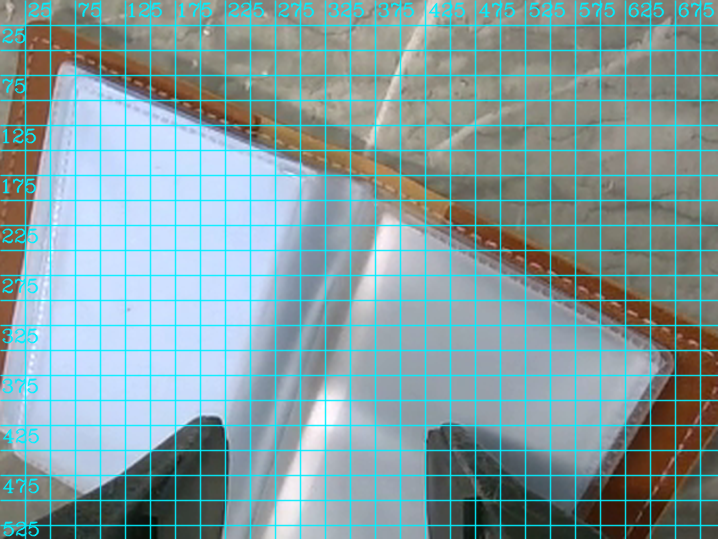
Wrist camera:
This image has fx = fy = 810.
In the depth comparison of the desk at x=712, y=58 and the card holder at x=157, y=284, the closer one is the desk.
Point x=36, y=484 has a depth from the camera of 213 mm.
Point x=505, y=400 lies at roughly 152 mm from the camera.
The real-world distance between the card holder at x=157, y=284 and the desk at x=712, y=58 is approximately 115 mm.
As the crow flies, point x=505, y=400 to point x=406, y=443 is 23 mm.
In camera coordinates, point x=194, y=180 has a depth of 165 mm.
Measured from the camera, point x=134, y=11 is 172 mm away.
